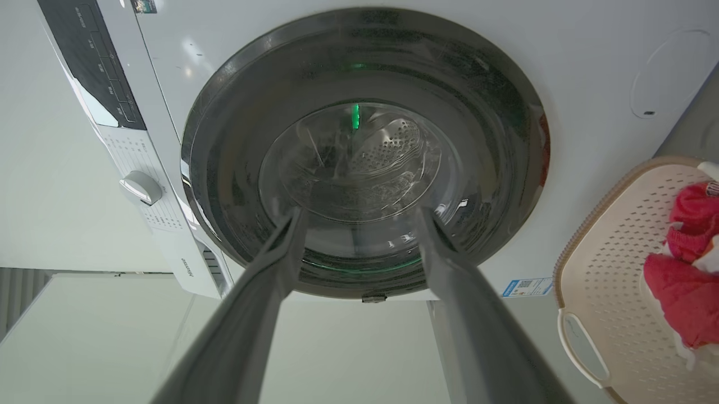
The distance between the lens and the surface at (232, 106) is 11.6 inches.
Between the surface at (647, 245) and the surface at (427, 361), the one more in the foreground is the surface at (647, 245).
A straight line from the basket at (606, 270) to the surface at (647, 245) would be 2.8 inches long.
